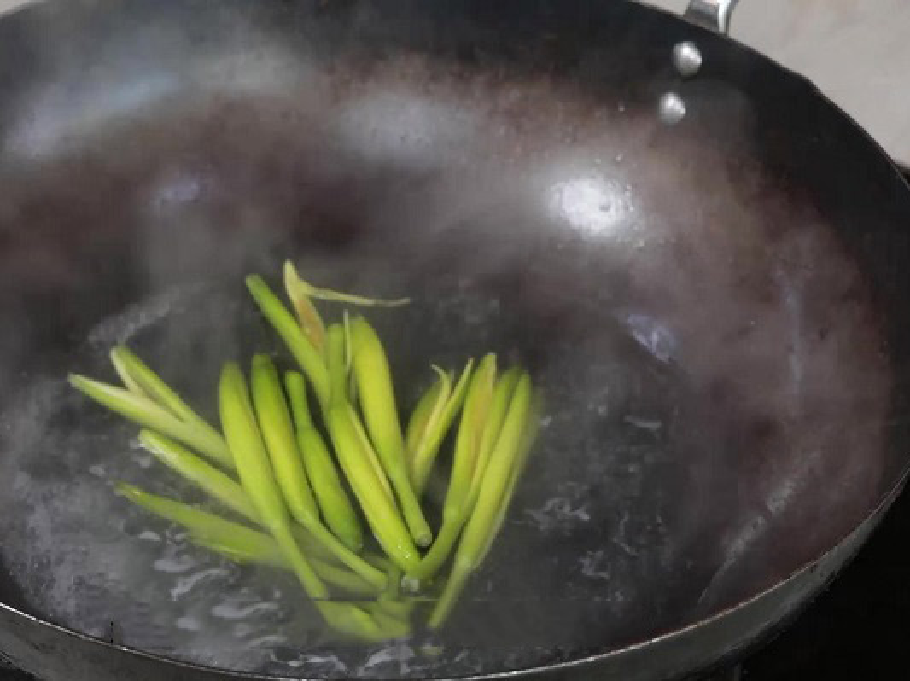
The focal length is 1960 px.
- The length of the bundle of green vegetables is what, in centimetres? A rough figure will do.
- 14 cm
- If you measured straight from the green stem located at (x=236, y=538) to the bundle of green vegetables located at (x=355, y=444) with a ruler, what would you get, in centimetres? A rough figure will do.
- 5 cm
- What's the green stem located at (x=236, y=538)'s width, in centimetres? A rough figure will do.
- 1 cm
